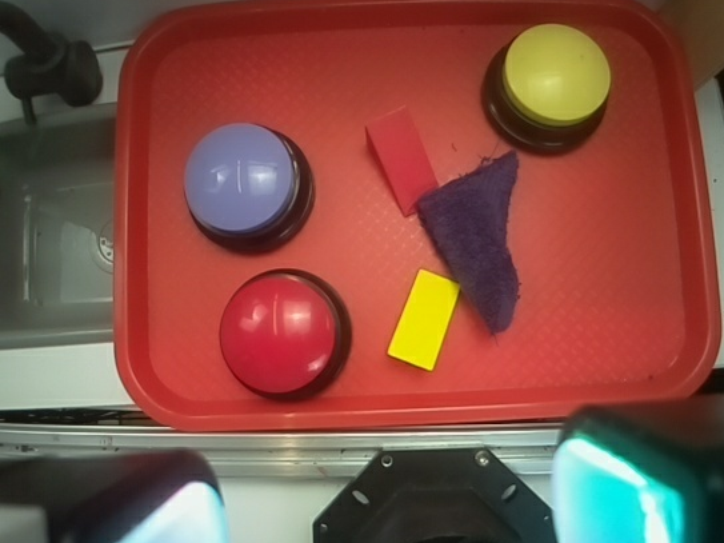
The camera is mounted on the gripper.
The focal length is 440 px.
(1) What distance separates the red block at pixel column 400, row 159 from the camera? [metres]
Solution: 0.288
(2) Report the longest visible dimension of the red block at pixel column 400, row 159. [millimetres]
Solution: 57
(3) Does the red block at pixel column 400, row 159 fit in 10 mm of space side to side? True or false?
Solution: false
